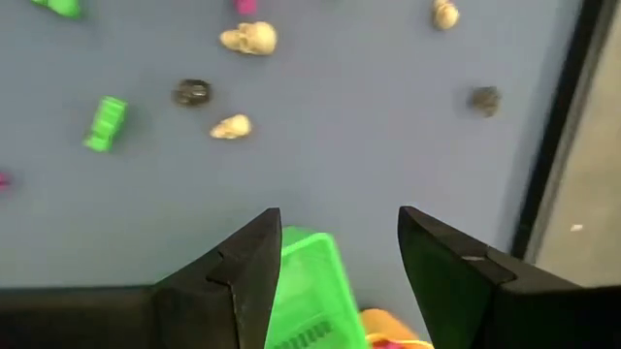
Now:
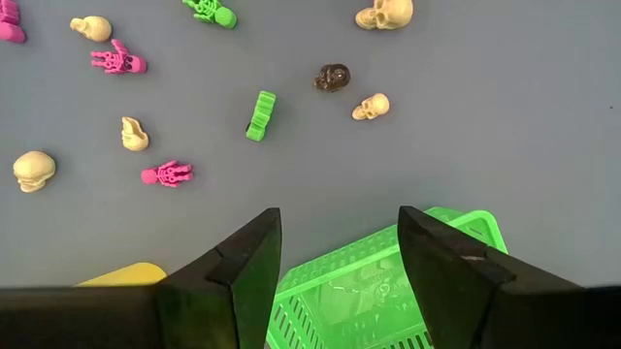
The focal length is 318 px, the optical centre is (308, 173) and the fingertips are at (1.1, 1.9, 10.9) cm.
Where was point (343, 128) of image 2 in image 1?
[201, 145]
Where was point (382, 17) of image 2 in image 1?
[246, 43]
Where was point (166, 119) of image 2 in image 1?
out of view
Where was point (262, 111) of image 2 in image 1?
[105, 119]
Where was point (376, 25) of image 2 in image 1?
[240, 49]
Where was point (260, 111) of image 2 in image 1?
[103, 120]
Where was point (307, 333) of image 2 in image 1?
out of view
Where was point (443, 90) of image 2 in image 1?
[303, 118]
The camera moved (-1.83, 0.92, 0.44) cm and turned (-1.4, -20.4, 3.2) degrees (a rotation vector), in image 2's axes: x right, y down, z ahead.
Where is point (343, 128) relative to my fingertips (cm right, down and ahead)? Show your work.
In image 1: (201, 145)
Lens distortion: small
Without the rotation = (201, 145) rotated by (1.4, 20.4, -3.2) degrees = (316, 141)
Parallax in x = 316 - 343 = -27 px
Pixels from centre = 316 - 308 = 8 px
Depth = (focal length * move right - pixels from centre * move ahead) / parallax = (318 * (-1.83) - 8 * 0.44) / (-27) = (-581.94 - 3.52) / (-27) = -585.46 / (-27) = 21.7 cm
Right of the camera = (x - centre x) * depth / focal length = (343 - 308) * 21.7 / 318 = 2.4 cm
Down from the camera = (y - centre y) * depth / focal length = (128 - 173) * 21.7 / 318 = -3.1 cm
Offset = (right, down, depth) - fingertips = (2.4, -3.1, 21.7) - (1.1, 1.9, 10.9) = (1.3, -5.0, 10.8) cm
If I closed now, would that point be between the fingertips? no
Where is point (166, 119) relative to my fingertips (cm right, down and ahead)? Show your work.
In image 1: out of view, so can't triangulate
Depth by eye ~ 22.9 cm
Right of the camera = (x - centre x) * depth / focal length = (166 - 308) * 22.9 / 318 = -10.2 cm
Down from the camera = (y - centre y) * depth / focal length = (119 - 173) * 22.9 / 318 = -3.9 cm
Offset = (right, down, depth) - fingertips = (-10.2, -3.9, 22.9) - (1.1, 1.9, 10.9) = (-11.3, -5.8, 12.0) cm
If I closed now, would that point be between the fingertips? no
